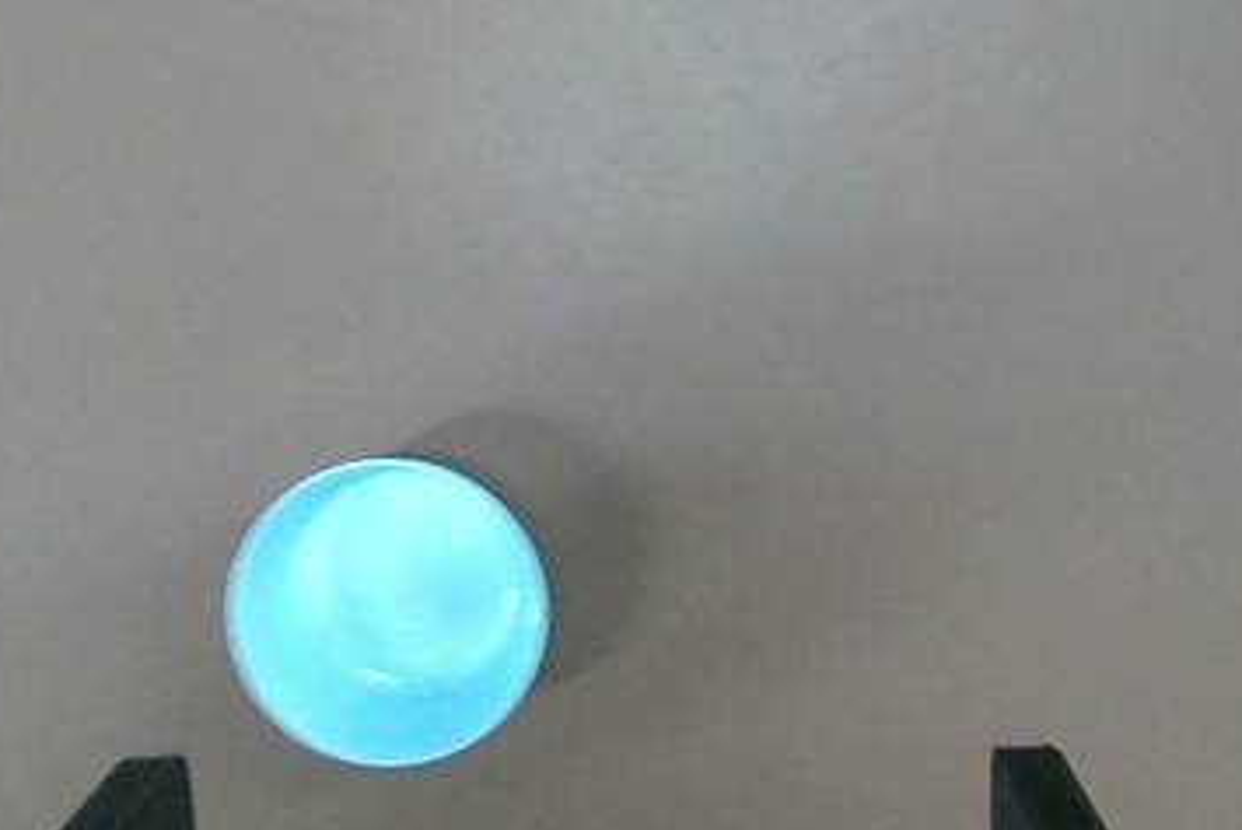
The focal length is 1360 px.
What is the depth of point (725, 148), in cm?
55.2
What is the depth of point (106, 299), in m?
0.554
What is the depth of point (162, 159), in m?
0.551
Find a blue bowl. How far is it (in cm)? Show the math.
Pixel: (390, 593)
Opposite edges: (229, 612), (547, 612)
Apparent size = 547 - 229 = 318 px
Physical size ≈ 12.3 cm
Distance = focal length × physical size / apparent size = 1360 × 12.3 / 318 = 52.6 cm
